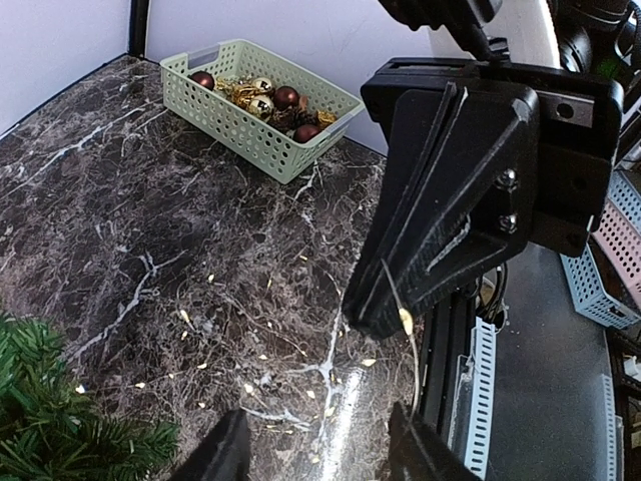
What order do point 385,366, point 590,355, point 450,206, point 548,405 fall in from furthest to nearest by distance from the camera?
point 590,355 → point 548,405 → point 385,366 → point 450,206

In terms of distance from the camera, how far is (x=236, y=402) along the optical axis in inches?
11.97

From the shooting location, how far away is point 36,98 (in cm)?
44.6

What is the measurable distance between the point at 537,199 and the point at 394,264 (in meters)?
0.071

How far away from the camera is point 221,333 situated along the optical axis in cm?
34.1

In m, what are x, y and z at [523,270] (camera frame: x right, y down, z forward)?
(0.396, 0.053, 0.561)

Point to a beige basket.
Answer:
(301,145)

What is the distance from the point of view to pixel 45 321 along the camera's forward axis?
0.911 feet

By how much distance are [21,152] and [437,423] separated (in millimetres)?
682

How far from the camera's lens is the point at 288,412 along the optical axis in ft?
1.030

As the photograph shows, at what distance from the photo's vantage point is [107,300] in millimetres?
318

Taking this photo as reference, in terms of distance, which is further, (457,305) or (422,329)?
(457,305)

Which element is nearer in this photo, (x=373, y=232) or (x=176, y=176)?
(x=373, y=232)

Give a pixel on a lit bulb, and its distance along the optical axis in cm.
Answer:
(406, 321), 10.0 cm

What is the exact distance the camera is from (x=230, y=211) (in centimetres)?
43.6

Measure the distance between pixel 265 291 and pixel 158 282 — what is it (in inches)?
4.80

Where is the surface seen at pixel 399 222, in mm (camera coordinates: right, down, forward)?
(25, -5, 96)

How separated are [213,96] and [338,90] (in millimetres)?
228

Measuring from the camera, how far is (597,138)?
0.265 ft
